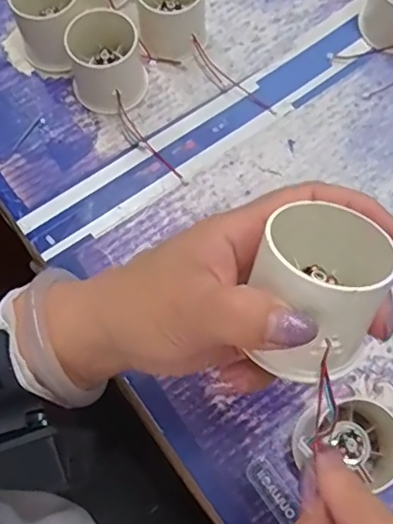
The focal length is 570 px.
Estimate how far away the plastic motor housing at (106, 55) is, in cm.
41.5
